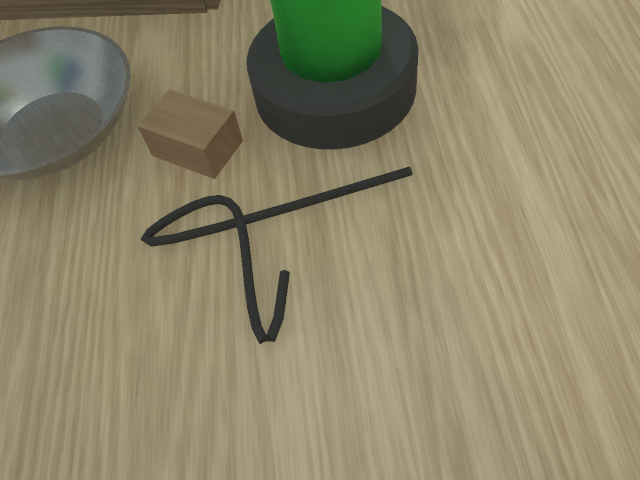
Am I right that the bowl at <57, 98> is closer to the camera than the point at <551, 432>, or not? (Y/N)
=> N
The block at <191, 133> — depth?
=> 13.1 in
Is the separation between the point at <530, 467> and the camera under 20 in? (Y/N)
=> Y
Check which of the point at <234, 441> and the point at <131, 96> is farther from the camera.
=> the point at <131, 96>
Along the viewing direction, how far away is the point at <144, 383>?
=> 11.1 in
